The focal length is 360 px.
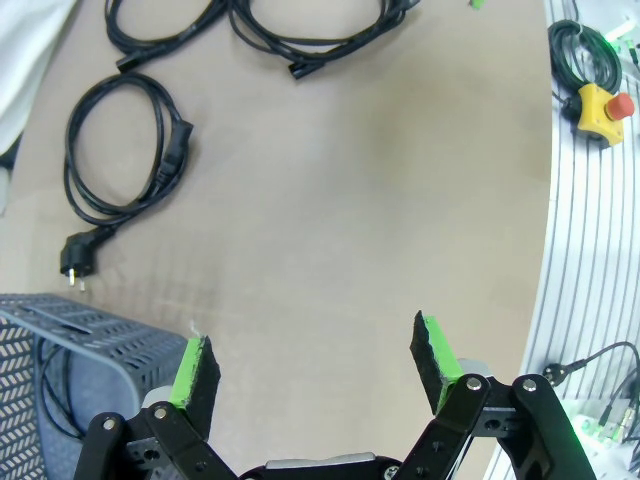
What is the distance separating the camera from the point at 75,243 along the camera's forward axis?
0.953ft

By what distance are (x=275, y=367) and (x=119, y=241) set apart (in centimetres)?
19.1

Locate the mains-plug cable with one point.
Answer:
[121,154]

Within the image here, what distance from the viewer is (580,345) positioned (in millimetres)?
442

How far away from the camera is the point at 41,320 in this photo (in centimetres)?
21.2

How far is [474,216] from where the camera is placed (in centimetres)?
31.0

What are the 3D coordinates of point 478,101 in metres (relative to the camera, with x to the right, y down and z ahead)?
(0.155, -0.141, 0.314)

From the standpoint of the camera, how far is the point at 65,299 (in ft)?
1.02

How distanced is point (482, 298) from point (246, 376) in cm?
22.6

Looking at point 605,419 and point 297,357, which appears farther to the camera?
point 605,419

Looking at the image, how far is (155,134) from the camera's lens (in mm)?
318

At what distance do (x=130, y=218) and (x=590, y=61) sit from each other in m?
0.72

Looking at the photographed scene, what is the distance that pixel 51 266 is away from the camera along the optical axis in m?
0.32

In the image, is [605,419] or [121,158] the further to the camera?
[605,419]

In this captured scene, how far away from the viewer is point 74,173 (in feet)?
1.00

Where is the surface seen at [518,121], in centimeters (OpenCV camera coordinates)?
(19.9, -12.4, 31.2)

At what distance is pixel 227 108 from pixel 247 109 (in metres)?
0.02

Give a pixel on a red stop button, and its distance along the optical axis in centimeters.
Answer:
(600, 100), 39.7 centimeters
